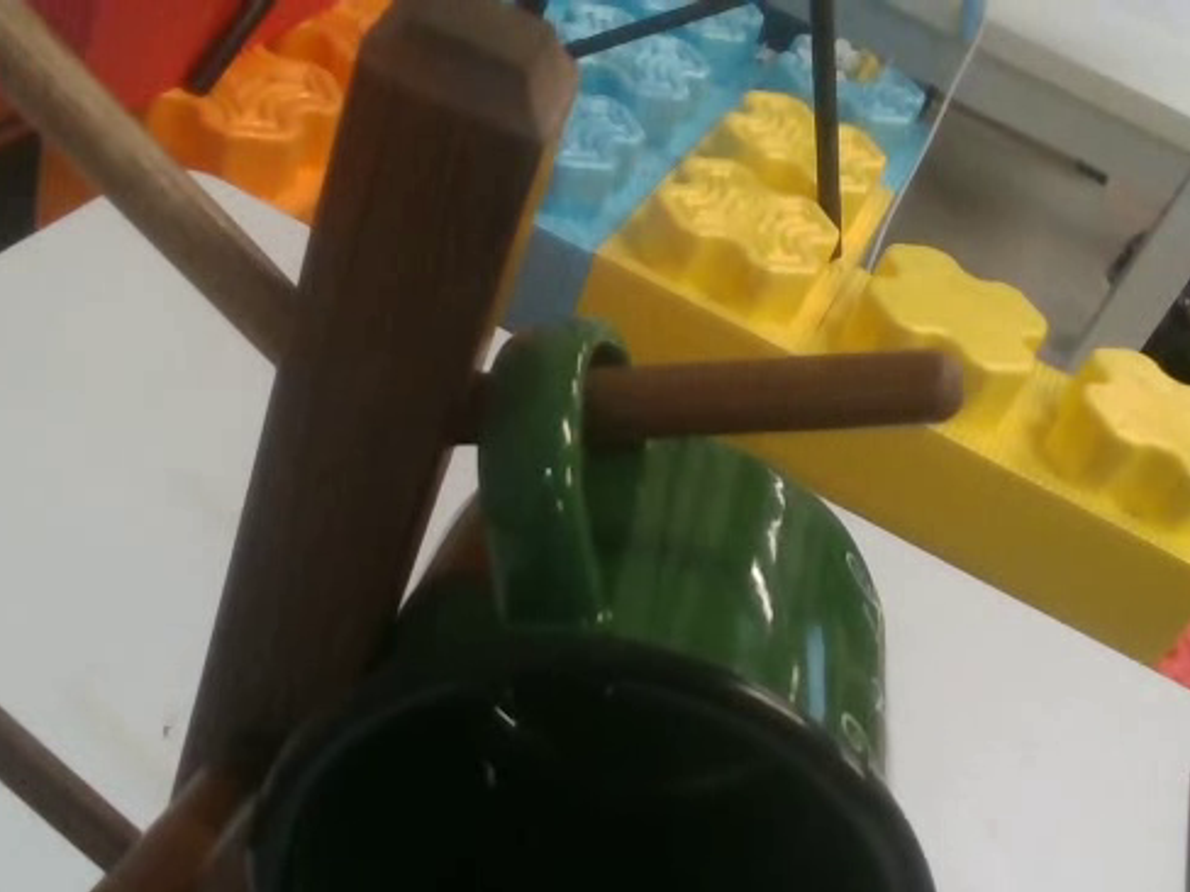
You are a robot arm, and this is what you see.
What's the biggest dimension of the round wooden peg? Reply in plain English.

Looks like 4.0cm.

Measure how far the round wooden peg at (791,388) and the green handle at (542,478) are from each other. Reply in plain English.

About 2.8cm.

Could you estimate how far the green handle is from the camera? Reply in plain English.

The green handle sits about 15.5cm away.

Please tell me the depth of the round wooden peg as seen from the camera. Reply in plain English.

15.6cm or so.

